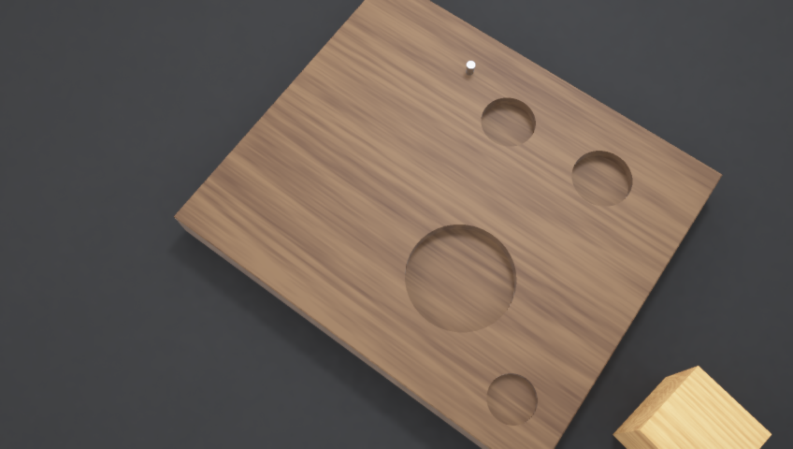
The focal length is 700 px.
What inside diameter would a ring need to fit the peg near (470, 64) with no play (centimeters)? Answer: 0.4
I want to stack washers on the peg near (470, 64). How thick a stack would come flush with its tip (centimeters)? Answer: 0.6
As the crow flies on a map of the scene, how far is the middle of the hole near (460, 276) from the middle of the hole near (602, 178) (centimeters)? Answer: 8.1
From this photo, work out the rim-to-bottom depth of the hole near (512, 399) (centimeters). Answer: 0.3
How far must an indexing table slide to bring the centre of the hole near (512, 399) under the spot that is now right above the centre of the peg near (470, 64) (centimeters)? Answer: 15.6
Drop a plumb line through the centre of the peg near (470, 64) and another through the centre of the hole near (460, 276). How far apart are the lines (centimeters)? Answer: 10.4
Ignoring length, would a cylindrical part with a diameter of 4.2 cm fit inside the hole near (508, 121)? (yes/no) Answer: No.
